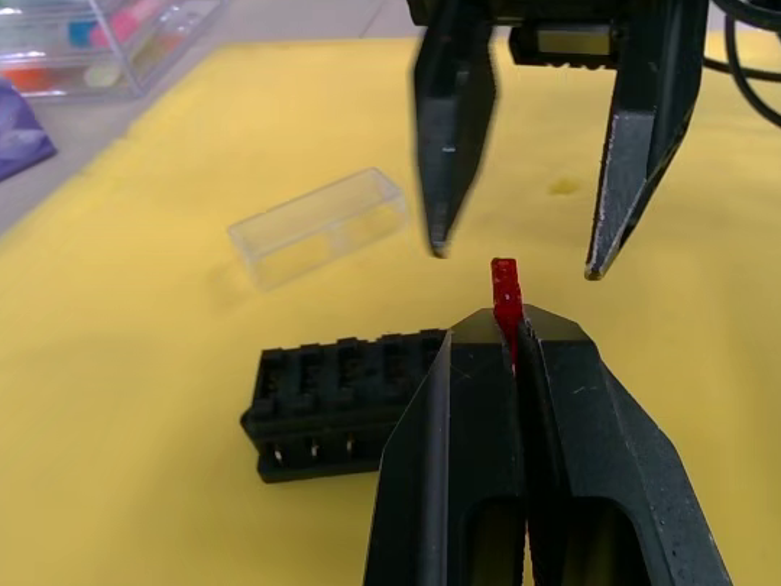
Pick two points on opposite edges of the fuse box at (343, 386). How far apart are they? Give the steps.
Actual span: about 5.0 cm
Endpoints: (338, 340), (353, 472)
Apparent span = sqrt((353 - 338)^2 + (472 - 340)^2) = 133 px
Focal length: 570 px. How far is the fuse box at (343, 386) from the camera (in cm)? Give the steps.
Depth = focal length * actual span / apparent span = 570 * 5.0 / 133 = 21.4 cm
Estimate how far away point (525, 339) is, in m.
0.082
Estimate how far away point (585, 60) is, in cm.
15.7
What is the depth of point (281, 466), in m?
0.208
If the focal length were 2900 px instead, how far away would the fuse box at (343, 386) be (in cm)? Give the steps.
Depth = focal length * actual span / apparent span = 2900 * 5.0 / 133 = 109.0 cm
